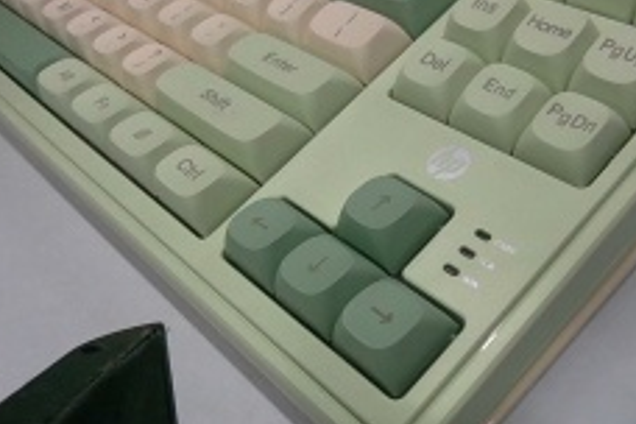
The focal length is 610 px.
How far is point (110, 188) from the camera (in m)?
0.155
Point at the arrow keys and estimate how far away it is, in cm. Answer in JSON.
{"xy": [338, 274], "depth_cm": 11.8}
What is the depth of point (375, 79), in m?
0.154
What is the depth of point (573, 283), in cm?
11.8
